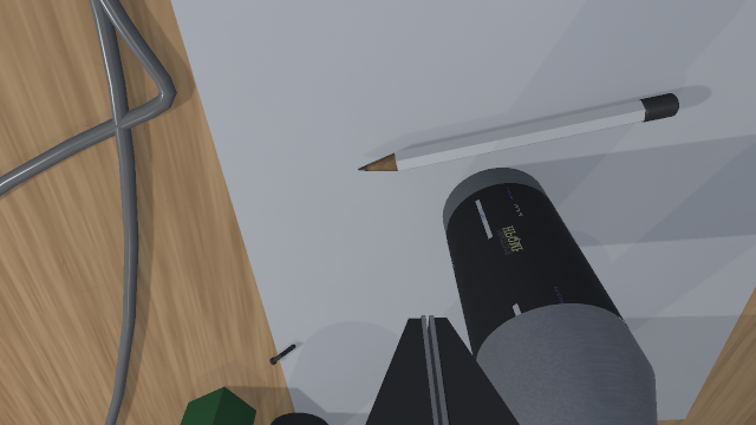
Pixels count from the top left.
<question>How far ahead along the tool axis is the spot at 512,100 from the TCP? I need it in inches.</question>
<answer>5.1 inches.</answer>
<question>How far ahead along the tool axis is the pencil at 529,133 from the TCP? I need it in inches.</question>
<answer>4.7 inches.</answer>
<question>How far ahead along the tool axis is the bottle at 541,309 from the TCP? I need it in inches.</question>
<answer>1.4 inches.</answer>
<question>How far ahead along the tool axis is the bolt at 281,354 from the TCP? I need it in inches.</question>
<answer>4.7 inches.</answer>
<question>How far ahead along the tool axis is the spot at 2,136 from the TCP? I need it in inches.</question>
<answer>5.0 inches.</answer>
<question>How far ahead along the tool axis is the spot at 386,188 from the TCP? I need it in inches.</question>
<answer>5.0 inches.</answer>
